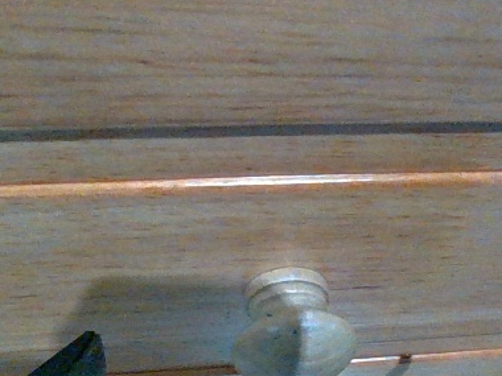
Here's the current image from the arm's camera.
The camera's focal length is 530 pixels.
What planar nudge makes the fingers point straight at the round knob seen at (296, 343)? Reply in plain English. 3 millimetres to the left and 7 millimetres up, then it's aligned.
